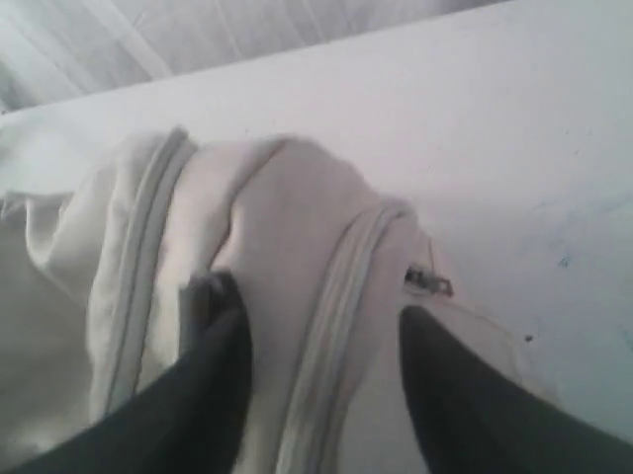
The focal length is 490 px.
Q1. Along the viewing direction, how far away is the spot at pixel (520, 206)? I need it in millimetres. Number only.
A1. 393

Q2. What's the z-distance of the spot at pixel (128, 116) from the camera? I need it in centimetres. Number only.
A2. 78.3

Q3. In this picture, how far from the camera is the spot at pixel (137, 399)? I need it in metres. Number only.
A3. 0.080

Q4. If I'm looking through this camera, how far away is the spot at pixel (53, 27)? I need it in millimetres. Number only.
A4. 851

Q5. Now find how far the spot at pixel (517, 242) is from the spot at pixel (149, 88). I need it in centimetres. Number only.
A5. 65.3

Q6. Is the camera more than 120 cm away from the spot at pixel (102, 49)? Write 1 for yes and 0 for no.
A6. 0

